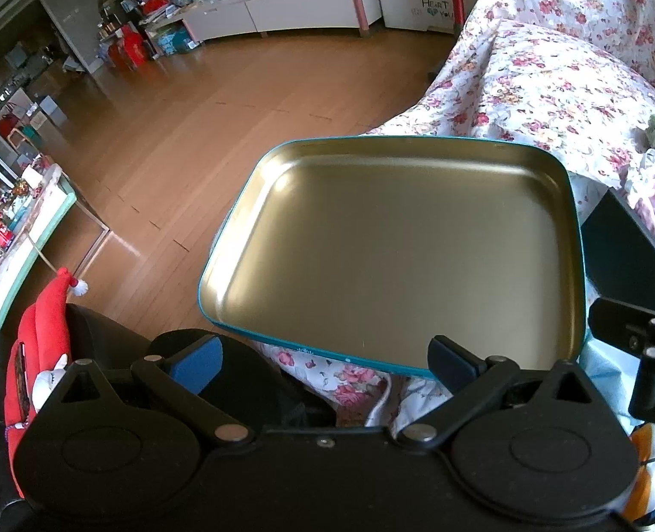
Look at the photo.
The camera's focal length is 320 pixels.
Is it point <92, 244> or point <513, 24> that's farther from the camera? point <92, 244>
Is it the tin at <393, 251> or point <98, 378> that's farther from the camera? the tin at <393, 251>
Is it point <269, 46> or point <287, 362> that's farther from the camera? point <269, 46>
